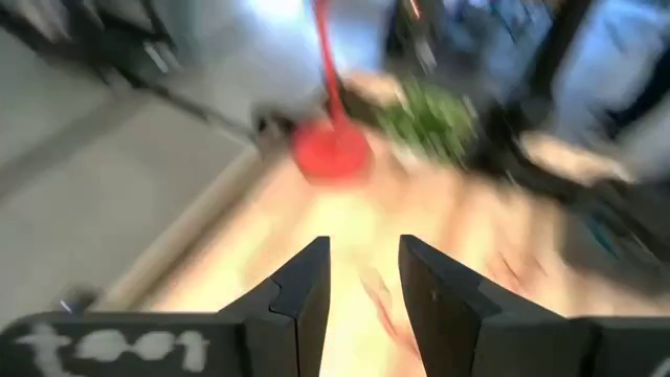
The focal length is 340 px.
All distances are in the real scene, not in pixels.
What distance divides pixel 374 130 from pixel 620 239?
48.0cm

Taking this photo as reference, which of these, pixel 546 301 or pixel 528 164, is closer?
pixel 546 301

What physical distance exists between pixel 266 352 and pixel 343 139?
25.33 inches

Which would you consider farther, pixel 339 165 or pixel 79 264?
pixel 79 264

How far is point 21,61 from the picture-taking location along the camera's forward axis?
84.68 inches

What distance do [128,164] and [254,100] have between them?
2.731ft

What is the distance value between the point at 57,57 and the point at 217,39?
3.338ft

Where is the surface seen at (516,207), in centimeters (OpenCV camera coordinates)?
(34.1, 3.0, 64.1)

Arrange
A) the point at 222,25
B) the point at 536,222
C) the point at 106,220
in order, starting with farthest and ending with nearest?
1. the point at 222,25
2. the point at 106,220
3. the point at 536,222

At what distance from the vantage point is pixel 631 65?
2.793m

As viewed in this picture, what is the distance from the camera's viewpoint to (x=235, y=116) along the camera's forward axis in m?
2.037

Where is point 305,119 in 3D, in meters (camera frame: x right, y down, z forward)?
(-0.066, -0.148, 0.698)

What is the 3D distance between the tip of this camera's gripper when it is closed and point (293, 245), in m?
0.446

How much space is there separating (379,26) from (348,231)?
112.61 inches

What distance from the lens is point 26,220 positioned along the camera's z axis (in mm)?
1460

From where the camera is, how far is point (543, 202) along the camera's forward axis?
0.658 metres

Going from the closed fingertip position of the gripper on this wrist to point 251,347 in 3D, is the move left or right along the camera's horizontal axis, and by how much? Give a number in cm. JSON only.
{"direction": "left", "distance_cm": 1.9}

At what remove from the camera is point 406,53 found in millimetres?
2532

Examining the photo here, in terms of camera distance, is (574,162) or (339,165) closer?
(339,165)

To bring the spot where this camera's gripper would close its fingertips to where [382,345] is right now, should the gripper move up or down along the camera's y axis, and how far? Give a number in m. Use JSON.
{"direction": "down", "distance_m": 0.189}

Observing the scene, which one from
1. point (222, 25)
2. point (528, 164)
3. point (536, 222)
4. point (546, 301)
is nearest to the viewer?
point (546, 301)

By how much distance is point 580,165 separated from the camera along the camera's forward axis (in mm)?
738

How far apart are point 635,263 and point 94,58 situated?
2.440 meters

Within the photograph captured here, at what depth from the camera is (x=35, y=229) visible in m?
1.436

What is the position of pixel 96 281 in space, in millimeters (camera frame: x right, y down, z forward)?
(-953, 354, 1331)

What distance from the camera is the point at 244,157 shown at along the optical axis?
1.841 metres

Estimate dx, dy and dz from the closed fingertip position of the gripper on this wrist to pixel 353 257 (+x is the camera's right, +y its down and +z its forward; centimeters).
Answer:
(1.6, 8.5, 43.1)
